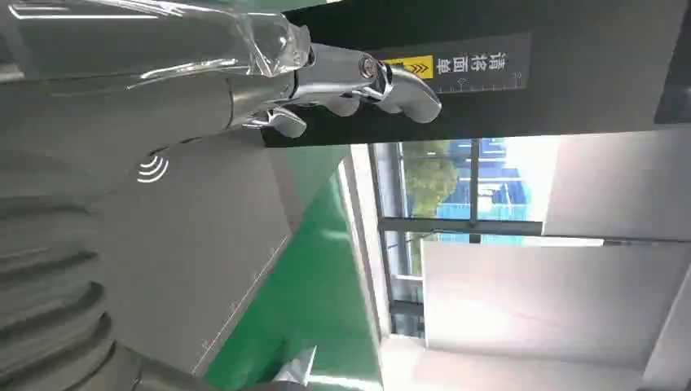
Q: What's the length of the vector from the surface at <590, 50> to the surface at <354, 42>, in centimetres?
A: Around 19.3 cm.
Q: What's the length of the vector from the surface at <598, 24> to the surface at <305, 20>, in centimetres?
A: Around 24.0 cm.
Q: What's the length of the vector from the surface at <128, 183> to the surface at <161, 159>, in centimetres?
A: Around 3.7 cm.
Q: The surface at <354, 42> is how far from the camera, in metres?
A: Around 0.322 m.
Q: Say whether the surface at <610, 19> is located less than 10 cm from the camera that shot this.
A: Nope
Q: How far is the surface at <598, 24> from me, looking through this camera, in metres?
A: That's 0.259 m.
